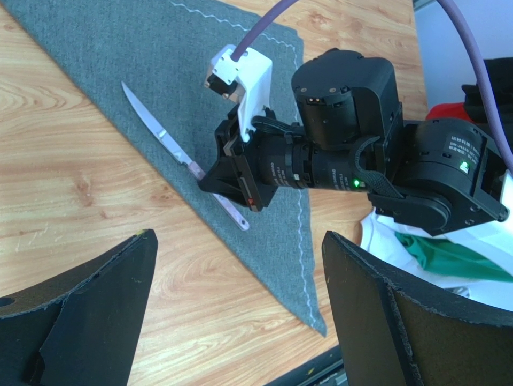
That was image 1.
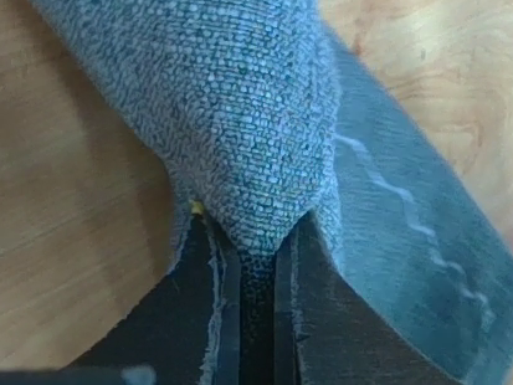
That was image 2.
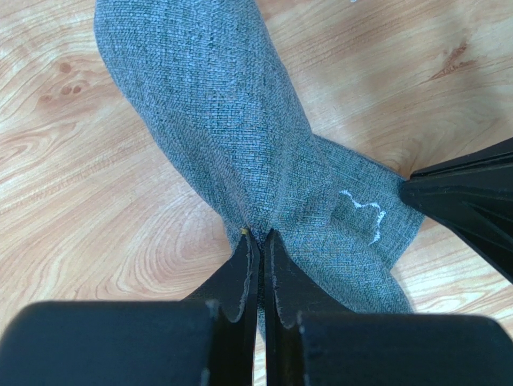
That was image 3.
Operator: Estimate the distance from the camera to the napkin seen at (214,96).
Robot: Roughly 4.7 in from the viewpoint.
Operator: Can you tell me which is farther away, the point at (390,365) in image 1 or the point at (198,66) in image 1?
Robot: The point at (198,66) in image 1 lies farther out.
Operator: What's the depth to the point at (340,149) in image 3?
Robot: About 7.0 in.
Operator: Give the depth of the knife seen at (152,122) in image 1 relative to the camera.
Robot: About 15.8 in from the camera.
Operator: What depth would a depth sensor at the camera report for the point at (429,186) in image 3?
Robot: I'd say 6.1 in.
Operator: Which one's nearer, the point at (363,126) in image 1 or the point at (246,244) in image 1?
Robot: The point at (363,126) in image 1 is nearer the lens.
